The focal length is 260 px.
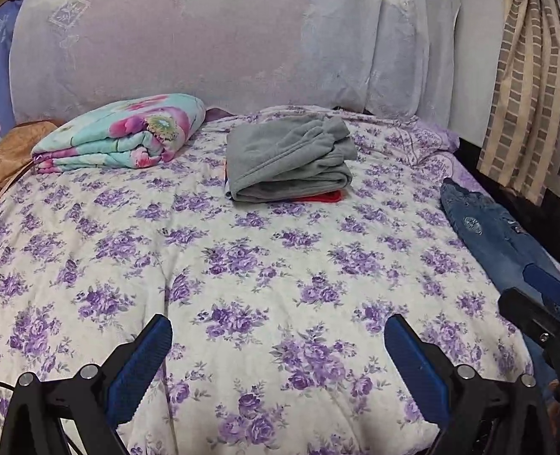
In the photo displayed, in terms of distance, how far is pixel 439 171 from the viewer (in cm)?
71.7

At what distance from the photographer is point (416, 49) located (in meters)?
0.703

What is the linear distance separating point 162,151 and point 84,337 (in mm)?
409

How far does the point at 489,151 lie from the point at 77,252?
1033 millimetres

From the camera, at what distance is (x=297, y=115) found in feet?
2.405

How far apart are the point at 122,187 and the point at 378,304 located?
39.3 cm

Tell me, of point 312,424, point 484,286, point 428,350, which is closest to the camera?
point 428,350

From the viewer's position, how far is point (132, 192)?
34.7 cm

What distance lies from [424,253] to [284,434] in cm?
31.9

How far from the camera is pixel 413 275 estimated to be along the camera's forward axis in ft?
0.965

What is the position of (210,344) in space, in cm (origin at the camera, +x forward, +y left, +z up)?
(17.7, 5.2, -8.8)

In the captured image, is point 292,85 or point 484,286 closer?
point 484,286

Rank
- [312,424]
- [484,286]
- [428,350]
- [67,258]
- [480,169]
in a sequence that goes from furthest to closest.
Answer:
[480,169] → [484,286] → [67,258] → [312,424] → [428,350]

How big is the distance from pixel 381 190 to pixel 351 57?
19.91 inches

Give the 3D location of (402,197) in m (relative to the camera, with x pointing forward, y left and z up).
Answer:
(0.519, -0.265, 0.069)

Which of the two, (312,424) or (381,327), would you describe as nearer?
(312,424)

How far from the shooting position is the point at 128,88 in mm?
682

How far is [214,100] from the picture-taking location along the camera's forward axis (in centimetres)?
73.8

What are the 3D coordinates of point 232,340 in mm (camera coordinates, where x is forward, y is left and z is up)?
(185, 37, -86)

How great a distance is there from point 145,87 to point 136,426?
90.0 cm

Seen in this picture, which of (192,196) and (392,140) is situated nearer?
(192,196)

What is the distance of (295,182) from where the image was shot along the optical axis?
40.3cm

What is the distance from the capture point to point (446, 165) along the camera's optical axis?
725 millimetres
